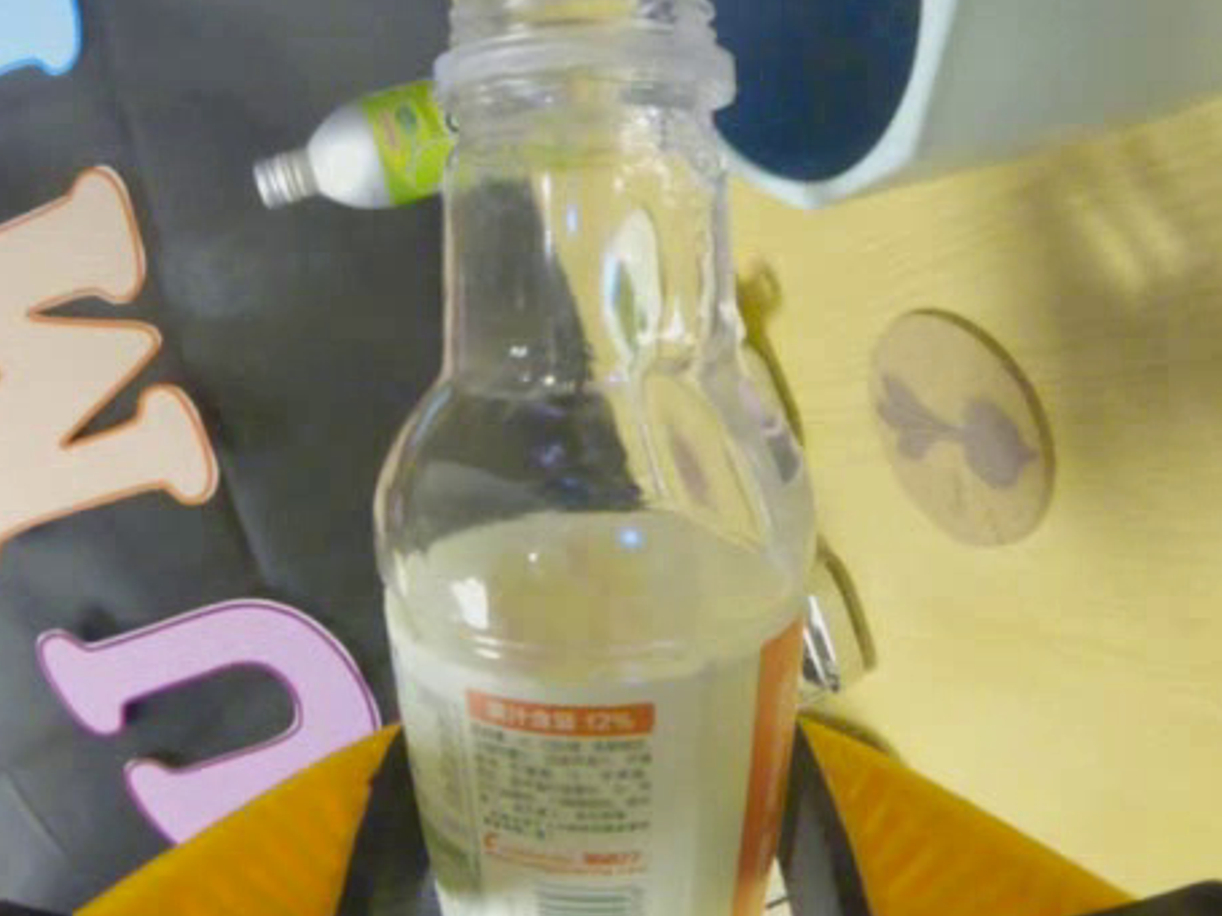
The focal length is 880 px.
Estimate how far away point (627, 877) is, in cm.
10.3
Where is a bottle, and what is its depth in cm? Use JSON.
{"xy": [594, 503], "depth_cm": 9.9}
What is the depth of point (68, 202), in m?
0.658
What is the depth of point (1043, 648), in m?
0.258
